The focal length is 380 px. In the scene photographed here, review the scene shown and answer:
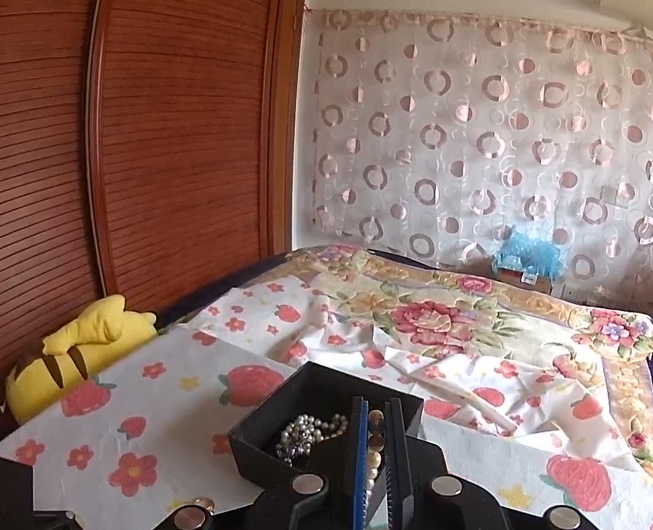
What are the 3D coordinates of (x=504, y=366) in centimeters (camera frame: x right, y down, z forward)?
(46.4, 25.8, 88.6)

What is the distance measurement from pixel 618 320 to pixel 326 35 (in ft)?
7.22

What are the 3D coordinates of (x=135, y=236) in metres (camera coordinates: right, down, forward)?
(-0.544, -0.095, 0.980)

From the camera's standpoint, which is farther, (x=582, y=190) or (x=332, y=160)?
(x=332, y=160)

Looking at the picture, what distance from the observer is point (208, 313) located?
974mm

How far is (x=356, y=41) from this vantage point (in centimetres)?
200.1

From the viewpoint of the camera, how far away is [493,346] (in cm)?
99.0

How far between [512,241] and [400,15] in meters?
1.47

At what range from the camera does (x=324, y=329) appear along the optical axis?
1032mm

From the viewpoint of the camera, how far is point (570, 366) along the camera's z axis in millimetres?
879

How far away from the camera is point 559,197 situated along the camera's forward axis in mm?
1723

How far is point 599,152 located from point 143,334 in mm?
2065

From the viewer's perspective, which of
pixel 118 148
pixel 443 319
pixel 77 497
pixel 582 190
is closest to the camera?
pixel 77 497

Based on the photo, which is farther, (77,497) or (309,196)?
(309,196)

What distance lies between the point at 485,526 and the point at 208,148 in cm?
125.7

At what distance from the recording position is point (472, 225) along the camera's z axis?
200.2 cm

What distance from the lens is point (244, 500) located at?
27.7 centimetres

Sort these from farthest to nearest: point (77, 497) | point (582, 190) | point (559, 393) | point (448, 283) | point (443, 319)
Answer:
point (582, 190)
point (448, 283)
point (443, 319)
point (559, 393)
point (77, 497)

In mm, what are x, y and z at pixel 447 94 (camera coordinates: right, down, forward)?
(620, -954, 1854)

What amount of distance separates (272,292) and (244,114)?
641 mm

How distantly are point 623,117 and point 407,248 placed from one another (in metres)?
1.48

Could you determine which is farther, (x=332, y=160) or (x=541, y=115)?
(x=332, y=160)

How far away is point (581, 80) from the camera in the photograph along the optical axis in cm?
145.5
